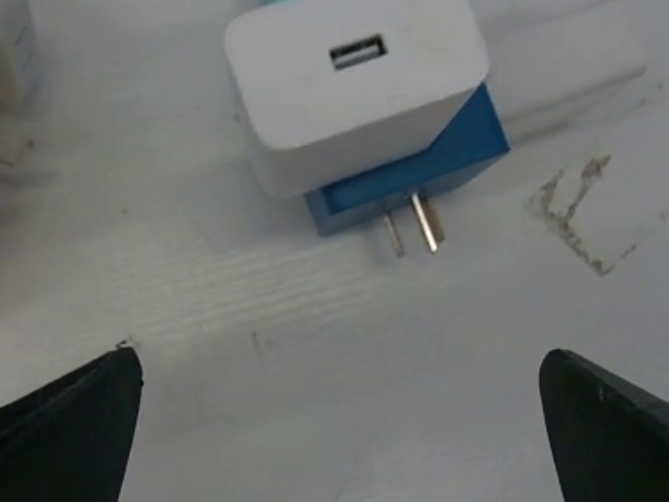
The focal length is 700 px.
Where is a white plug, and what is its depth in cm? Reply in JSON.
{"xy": [357, 70], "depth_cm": 14.8}
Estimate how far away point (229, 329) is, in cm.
25.3
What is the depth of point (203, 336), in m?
0.251
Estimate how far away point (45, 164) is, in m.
0.247
